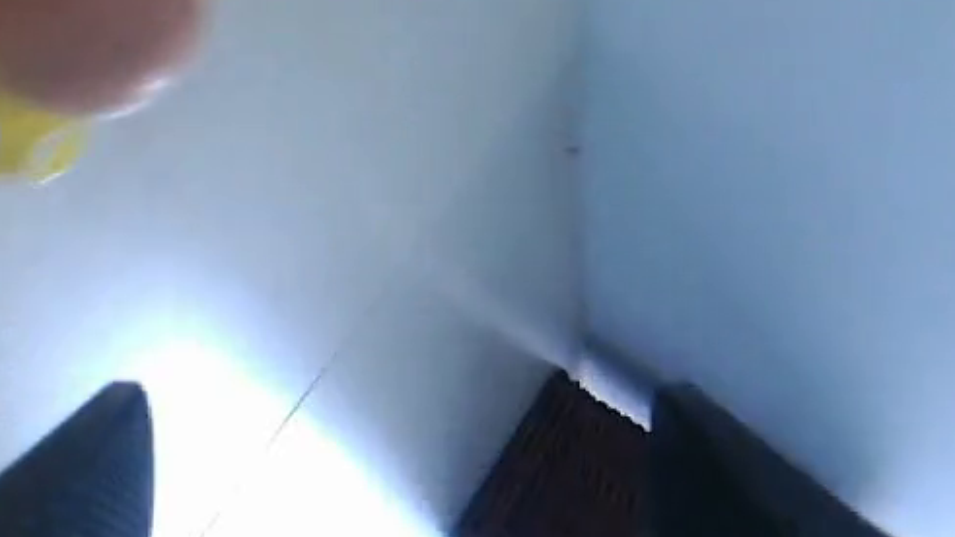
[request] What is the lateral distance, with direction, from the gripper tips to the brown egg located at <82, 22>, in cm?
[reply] Left: 5.8 cm
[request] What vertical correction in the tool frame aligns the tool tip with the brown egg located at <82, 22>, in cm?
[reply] Up: 4.1 cm
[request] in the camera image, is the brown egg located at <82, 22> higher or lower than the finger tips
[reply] Higher
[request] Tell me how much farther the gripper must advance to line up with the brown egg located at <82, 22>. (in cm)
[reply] 6.9 cm
